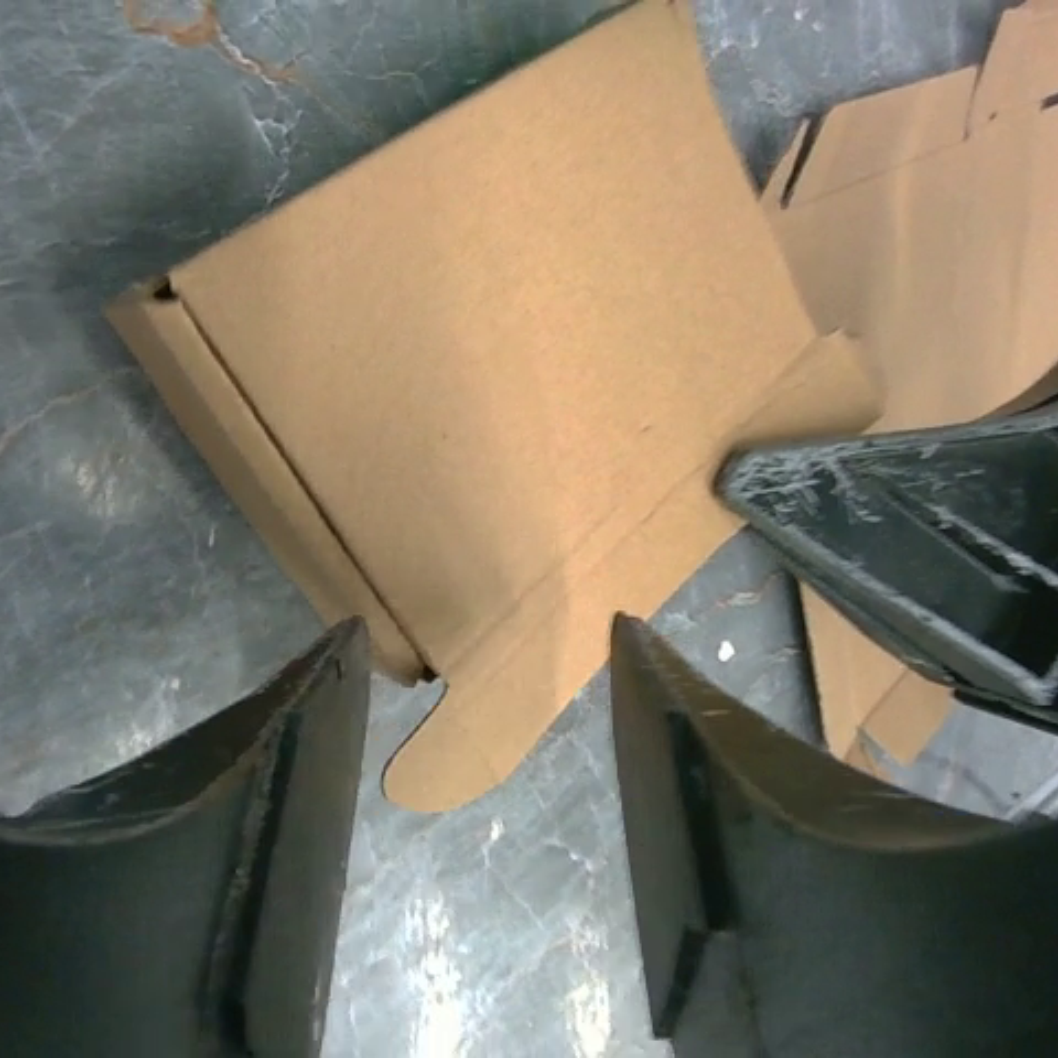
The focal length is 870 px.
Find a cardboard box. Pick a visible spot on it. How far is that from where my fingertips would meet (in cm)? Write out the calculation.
Where the fingertips would meet: at (484, 644), depth ≈ 14.9 cm
Cardboard box: at (468, 375), depth ≈ 15.3 cm
Forward = object depth - fingertip depth = 15.3 - 14.9 = 0.4 cm
Right of the fingertips ≈ -0.3 cm
Down from the fingertips ≈ -4.7 cm
Straight-line distance = √(forward² + right² + down²) = √(0.4² + (-0.3)² + (-4.7)²) = 4.7 cm
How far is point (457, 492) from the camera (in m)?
0.154
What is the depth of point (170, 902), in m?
0.060
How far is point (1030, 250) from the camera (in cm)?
38.5
